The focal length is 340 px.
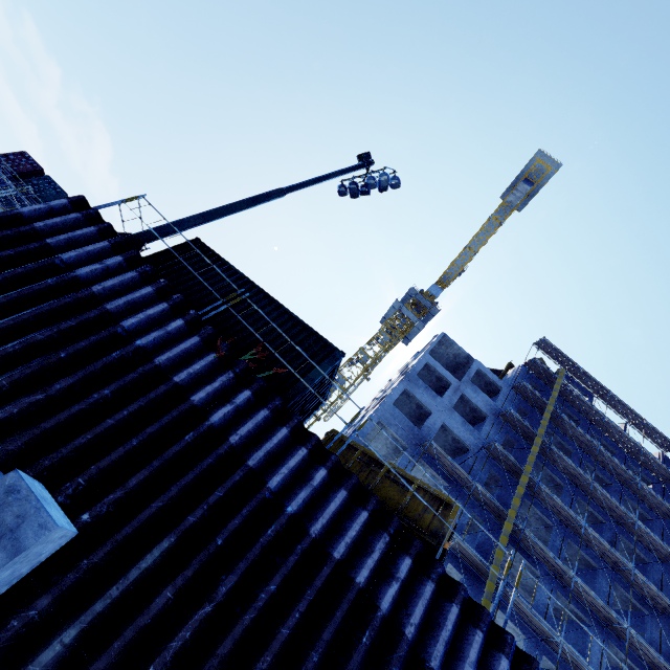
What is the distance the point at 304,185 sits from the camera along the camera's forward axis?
12.2 meters

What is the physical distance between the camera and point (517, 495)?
74.6 ft

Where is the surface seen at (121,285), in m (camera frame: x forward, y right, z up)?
(6.76, -4.30, 1.00)

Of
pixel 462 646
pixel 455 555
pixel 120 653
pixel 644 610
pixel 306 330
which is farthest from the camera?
pixel 644 610

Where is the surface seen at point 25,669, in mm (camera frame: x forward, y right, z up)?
(3705, -3421, -3699)

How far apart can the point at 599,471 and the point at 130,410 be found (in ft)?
123

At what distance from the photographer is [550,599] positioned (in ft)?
71.2

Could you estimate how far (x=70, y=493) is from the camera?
4.68m

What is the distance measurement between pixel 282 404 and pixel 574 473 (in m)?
30.8

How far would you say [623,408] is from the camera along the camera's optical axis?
3394cm

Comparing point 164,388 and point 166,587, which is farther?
point 164,388

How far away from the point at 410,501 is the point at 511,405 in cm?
2445

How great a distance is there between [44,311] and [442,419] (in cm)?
2636

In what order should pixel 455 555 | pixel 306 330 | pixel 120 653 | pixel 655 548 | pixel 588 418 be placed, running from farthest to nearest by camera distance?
pixel 588 418 → pixel 655 548 → pixel 455 555 → pixel 306 330 → pixel 120 653

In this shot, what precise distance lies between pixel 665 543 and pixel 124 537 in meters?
37.2

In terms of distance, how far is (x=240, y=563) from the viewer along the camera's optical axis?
4.85 m

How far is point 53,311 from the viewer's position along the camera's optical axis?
19.7 feet

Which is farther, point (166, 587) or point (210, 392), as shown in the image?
point (210, 392)

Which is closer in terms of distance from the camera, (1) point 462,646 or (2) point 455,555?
(1) point 462,646

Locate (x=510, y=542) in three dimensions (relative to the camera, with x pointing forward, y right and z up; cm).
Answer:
(2322, 1215, -1440)

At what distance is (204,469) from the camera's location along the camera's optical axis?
5383mm

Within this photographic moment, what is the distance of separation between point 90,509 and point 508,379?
35687 mm

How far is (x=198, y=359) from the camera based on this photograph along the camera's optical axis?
21.1 feet
